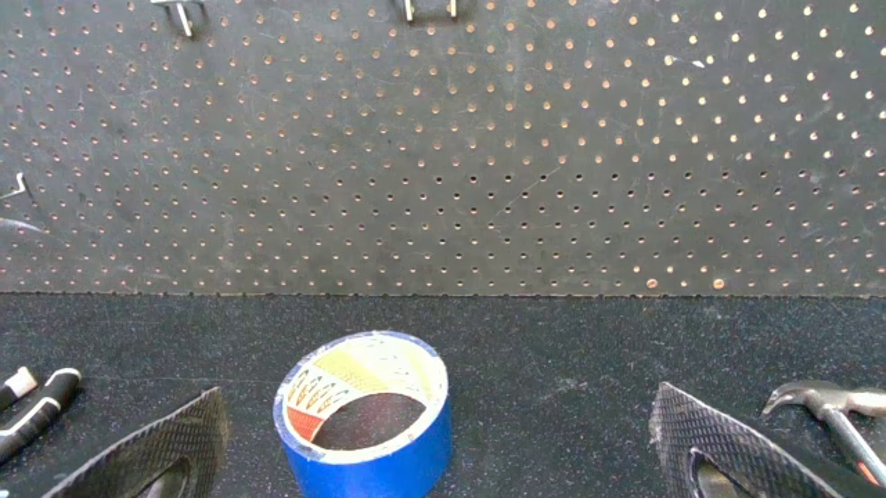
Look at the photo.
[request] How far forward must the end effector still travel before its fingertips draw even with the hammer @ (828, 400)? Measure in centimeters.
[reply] 12.1 cm
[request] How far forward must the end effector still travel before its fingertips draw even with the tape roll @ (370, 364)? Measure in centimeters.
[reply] 14.5 cm
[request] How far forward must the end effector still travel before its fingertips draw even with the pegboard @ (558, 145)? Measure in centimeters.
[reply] 24.4 cm
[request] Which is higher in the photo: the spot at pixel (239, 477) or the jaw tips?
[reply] the jaw tips
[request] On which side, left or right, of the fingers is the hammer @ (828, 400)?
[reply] right
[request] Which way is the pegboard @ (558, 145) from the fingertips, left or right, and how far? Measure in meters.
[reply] 0.078 m to the right
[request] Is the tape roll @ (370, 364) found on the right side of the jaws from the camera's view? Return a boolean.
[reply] false
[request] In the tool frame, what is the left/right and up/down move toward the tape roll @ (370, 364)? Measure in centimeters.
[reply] 4.7 cm to the left / 12.4 cm down
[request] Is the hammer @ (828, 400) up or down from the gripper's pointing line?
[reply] down
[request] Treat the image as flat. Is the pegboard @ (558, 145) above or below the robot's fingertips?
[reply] above
